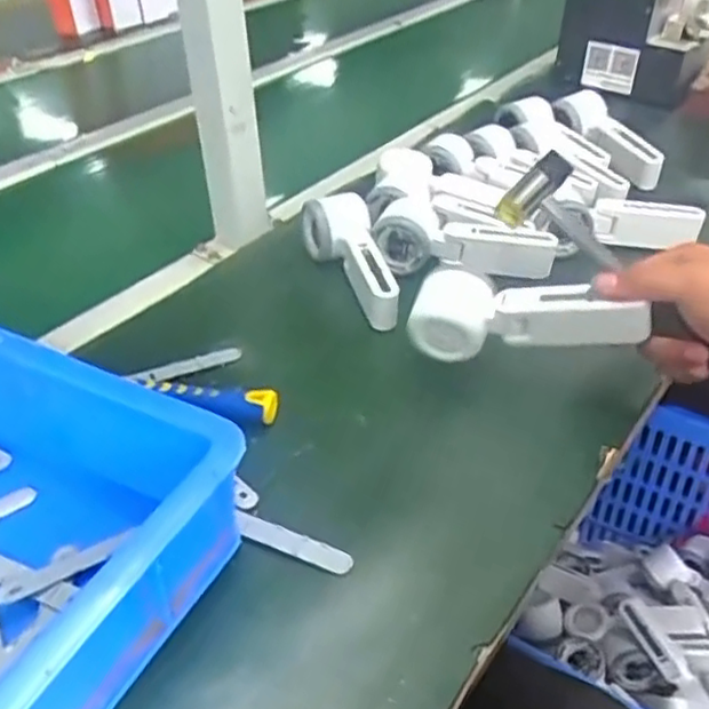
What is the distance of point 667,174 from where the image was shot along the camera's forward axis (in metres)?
0.85

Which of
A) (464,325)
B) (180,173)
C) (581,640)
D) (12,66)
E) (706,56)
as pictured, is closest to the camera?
(464,325)

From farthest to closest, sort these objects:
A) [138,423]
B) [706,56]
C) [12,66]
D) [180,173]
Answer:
[180,173]
[12,66]
[706,56]
[138,423]

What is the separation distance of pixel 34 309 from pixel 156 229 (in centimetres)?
26.1

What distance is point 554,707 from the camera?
1.713 ft

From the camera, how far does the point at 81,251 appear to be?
4.391 ft

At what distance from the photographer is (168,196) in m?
1.32

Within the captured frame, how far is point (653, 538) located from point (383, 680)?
0.94 meters

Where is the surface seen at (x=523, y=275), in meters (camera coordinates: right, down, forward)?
(0.158, -0.074, 0.696)

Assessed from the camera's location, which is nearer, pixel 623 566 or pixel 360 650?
pixel 360 650

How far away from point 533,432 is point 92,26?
1173mm

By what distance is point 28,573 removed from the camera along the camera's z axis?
0.43 metres

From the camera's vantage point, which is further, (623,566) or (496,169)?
(623,566)

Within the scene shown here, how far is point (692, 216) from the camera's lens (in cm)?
71.7

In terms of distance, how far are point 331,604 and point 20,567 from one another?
18.5 centimetres

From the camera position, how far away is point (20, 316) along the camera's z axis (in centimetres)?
132.1

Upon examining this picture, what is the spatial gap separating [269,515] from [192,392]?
0.396 feet

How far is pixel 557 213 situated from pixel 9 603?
43.5 cm

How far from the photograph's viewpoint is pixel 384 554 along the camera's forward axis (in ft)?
1.49

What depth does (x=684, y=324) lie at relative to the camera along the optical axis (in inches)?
19.56

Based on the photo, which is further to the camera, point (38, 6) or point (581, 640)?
point (38, 6)

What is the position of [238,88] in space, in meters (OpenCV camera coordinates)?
(-0.100, -0.230, 0.644)

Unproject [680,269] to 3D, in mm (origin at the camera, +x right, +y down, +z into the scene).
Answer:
(211, -55, 481)
